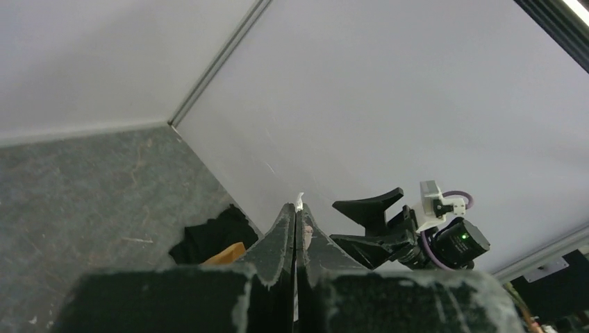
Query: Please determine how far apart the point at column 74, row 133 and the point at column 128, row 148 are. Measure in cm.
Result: 12.9cm
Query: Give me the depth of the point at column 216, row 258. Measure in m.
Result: 0.442m
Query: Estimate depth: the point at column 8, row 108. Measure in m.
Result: 0.596m
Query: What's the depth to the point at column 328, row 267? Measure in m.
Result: 0.072m
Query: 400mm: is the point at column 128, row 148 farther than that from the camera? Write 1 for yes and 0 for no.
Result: 1
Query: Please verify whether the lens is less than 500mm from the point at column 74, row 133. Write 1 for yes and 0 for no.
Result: 0
